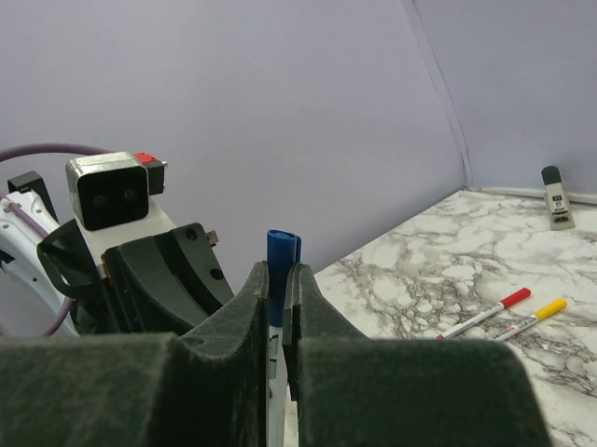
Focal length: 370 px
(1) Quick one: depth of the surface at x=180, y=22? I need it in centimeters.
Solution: It's 66.1 centimeters away.
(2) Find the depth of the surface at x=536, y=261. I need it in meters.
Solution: That's 0.548 meters.
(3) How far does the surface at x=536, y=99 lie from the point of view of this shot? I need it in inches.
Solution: Looks like 25.9 inches.
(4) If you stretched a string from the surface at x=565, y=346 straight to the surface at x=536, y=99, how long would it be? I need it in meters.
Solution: My estimate is 0.464 meters.
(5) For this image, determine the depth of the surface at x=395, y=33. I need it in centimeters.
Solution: About 79.6 centimeters.
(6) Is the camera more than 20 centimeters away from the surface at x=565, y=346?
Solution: yes
